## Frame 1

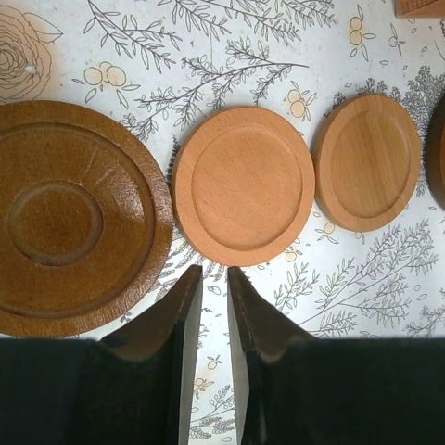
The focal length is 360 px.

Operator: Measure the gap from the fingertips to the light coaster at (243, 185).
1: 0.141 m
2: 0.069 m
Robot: 2
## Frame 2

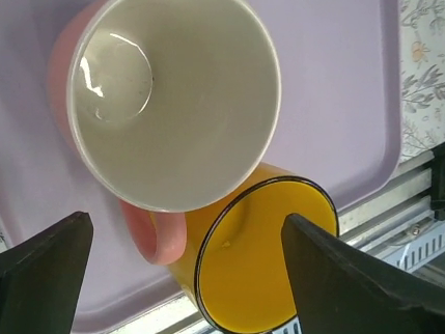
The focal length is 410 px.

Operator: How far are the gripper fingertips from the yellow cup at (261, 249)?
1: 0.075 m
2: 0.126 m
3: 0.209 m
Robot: 2
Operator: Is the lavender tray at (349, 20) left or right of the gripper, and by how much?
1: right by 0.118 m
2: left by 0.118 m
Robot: 1
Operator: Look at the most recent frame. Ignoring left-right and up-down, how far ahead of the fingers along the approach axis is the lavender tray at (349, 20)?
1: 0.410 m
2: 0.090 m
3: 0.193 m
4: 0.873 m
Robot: 3
